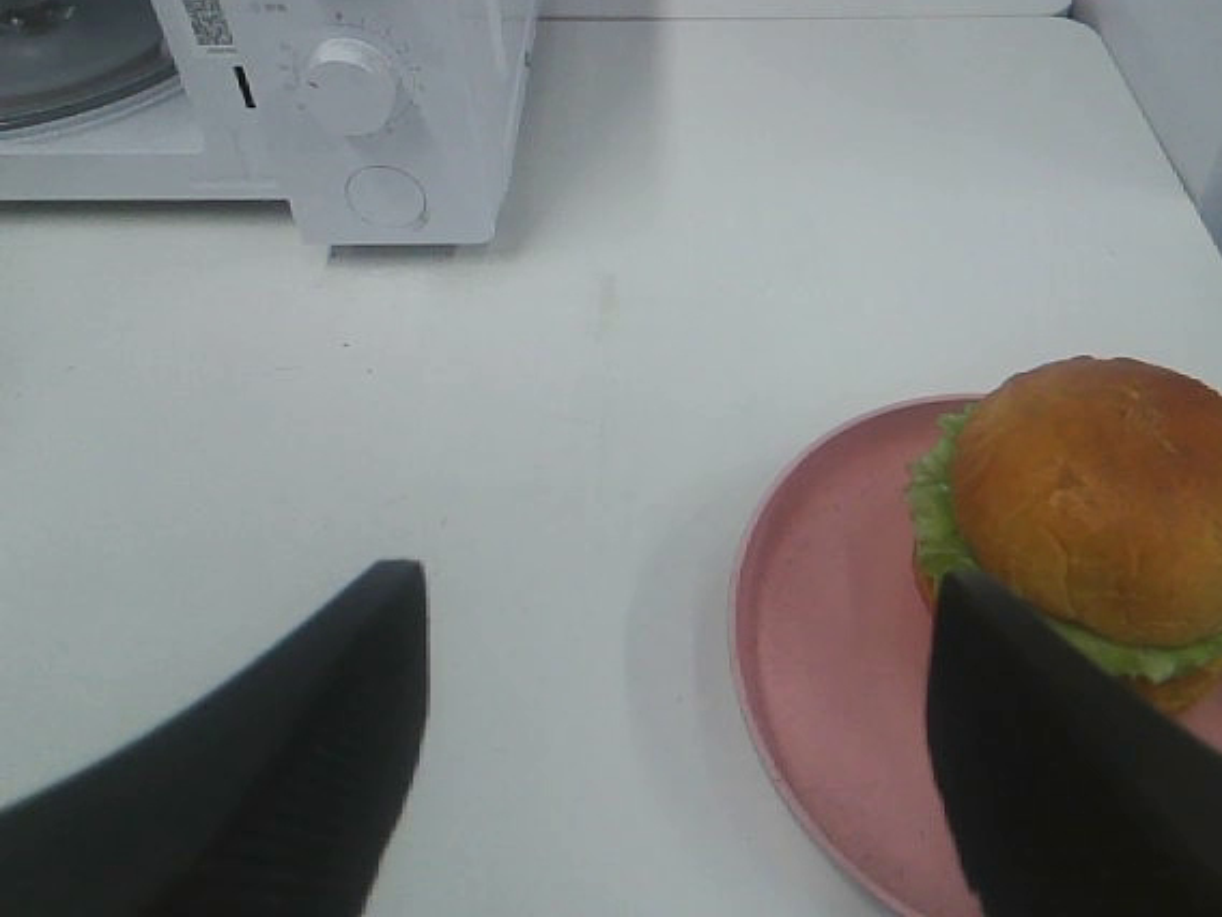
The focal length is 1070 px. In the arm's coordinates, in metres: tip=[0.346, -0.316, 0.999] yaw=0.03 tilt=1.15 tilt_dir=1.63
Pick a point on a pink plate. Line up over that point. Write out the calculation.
Pink plate: pixel (829, 638)
Going straight down, the gripper lands: below the image
Error right in the image ≈ 0.038 m
Error up in the image ≈ 0.126 m
Image right, in the arm's axes = (cos(yaw), sin(yaw)) = (cos(0.03), sin(0.03)) = (1.000, 0.030)
Image up, in the arm's axes = (-sin(yaw), cos(yaw)) = (-0.030, 1.000)
Move = error right × image right + error up × image up = 0.038 × (1.000, 0.030) + 0.126 × (-0.030, 1.000) = (0.034, 0.127) m
New position = tip + move = (0.346, -0.316) + (0.034, 0.127) = (0.380, -0.189) m
Length of the move = √(0.034² + 0.127²) = 0.131 m
Lined up to begin with (within 0.02 m)? 0.131 ≥ 0.02, so no
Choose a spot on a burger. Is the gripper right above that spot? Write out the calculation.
Burger: pixel (1119, 498)
Going straight down, the gripper lands: below the image
Error right in the image ≈ 0.114 m
Error up in the image ≈ 0.121 m
Image right, in the arm's axes = (cos(yaw), sin(yaw)) = (cos(0.03), sin(0.03)) = (1.000, 0.030)
Image up, in the arm's axes = (-sin(yaw), cos(yaw)) = (-0.030, 1.000)
Move = error right × image right + error up × image up = 0.114 × (1.000, 0.030) + 0.121 × (-0.030, 1.000) = (0.110, 0.124) m
New position = tip + move = (0.346, -0.316) + (0.110, 0.124) = (0.456, -0.192) m
Length of the move = √(0.110² + 0.124²) = 0.166 m
Lined up (within 0.02 m)? 0.166 ≥ 0.02, so no
